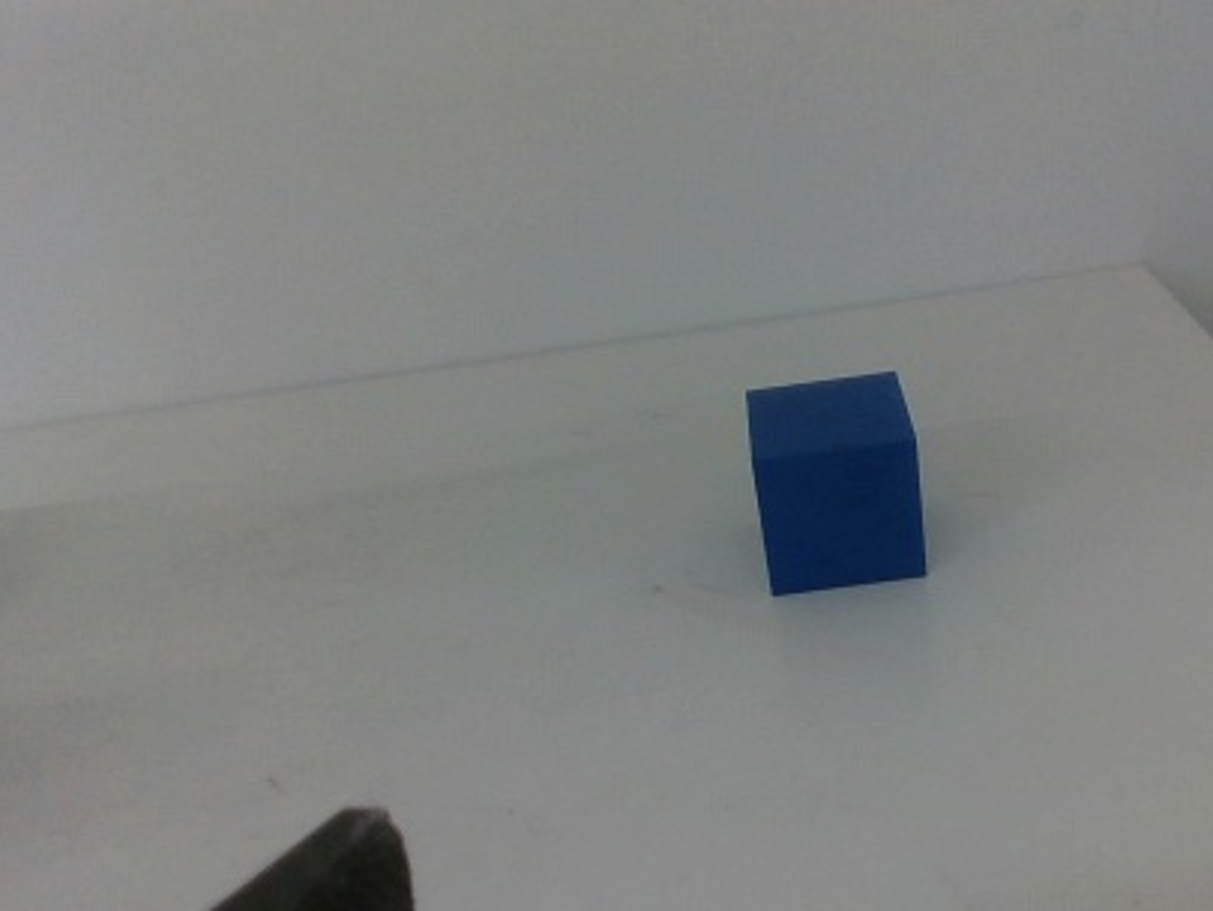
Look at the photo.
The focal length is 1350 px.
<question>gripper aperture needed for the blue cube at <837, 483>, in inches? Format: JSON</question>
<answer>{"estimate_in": 2.0}</answer>
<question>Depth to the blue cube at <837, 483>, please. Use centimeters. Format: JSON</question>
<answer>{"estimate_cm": 41.4}</answer>
